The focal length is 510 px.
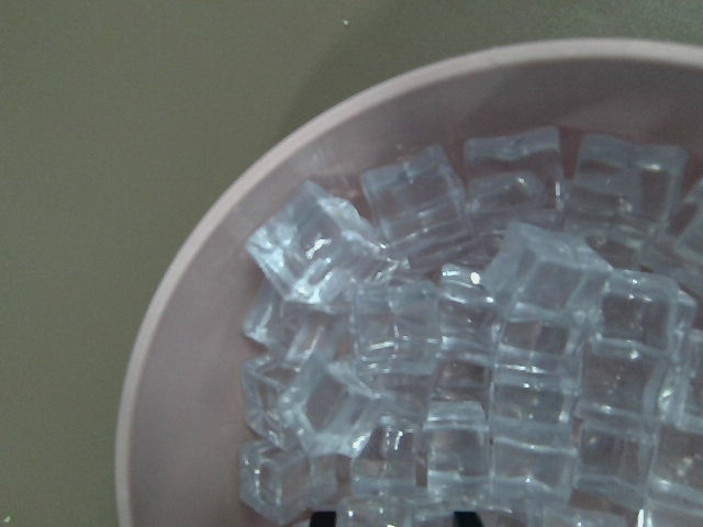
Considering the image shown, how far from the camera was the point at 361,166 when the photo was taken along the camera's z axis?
5.01 inches

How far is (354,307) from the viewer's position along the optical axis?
14.5 cm

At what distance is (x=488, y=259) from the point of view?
0.489 feet

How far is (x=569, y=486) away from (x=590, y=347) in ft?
0.146

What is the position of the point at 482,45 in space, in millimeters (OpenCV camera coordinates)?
(48, -80, 187)

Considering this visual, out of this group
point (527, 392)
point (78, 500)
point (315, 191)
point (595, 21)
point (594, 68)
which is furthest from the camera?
point (78, 500)

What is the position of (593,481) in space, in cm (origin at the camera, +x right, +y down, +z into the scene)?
(7.2, 6.6, 15.2)

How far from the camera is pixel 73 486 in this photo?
0.815ft

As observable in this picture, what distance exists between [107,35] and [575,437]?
0.235 metres

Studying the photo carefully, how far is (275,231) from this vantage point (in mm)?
126

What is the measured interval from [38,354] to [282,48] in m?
0.182

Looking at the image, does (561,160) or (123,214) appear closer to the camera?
(561,160)

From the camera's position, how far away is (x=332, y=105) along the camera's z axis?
20.1cm

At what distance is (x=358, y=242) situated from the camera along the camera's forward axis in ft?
0.432

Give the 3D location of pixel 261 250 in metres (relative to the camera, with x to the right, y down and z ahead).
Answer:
(-0.023, -0.003, 0.128)

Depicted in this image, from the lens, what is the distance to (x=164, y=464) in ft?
0.441

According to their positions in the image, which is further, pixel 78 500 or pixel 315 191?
pixel 78 500

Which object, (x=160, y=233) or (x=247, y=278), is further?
(x=160, y=233)

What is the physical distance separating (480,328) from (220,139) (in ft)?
0.431

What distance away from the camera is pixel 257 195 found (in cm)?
11.3

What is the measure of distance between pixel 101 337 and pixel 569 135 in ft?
0.694

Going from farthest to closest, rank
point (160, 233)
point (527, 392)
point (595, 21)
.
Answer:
point (160, 233), point (595, 21), point (527, 392)

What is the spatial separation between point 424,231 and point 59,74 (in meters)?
0.183
